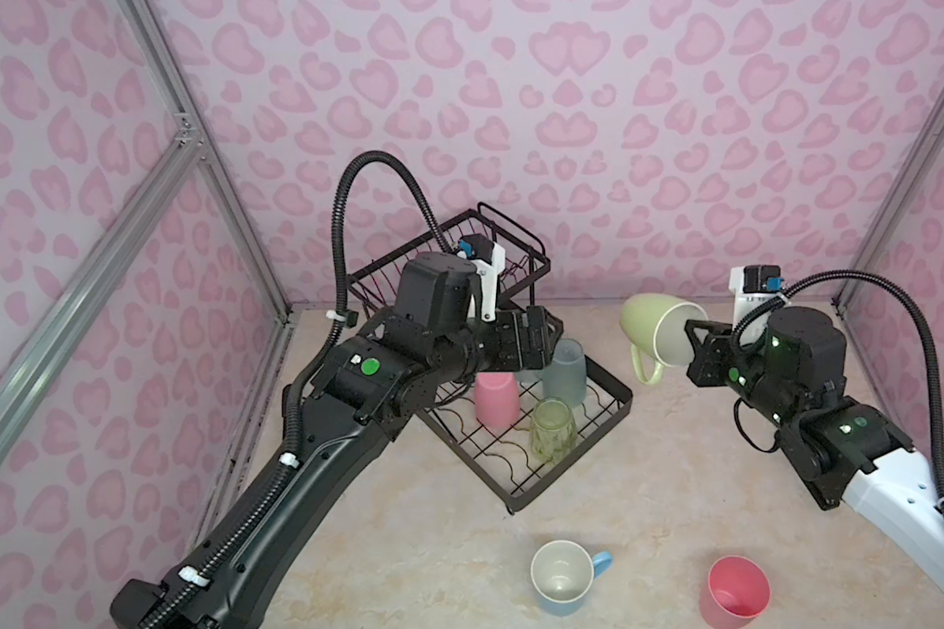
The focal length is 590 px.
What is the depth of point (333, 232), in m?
0.511
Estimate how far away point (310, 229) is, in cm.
112.4
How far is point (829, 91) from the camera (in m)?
0.930
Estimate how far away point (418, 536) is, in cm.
91.8
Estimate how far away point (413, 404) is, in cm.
49.8
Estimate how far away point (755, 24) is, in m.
0.864
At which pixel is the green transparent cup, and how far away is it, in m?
(554, 433), 0.919 m
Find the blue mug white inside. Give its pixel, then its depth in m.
(563, 571), 0.865 m
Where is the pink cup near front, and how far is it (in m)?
(736, 592), 0.848 m
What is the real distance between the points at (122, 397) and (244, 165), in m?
0.436
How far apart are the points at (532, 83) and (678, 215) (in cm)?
36.9
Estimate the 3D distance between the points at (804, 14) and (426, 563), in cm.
97.5
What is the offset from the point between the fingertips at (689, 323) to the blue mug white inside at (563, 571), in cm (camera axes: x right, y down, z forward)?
-15.7, 35.9, 10.4
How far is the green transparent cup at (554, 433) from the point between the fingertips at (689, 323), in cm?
28.3
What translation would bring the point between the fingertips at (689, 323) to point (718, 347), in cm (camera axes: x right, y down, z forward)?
0.5, 3.2, -10.3
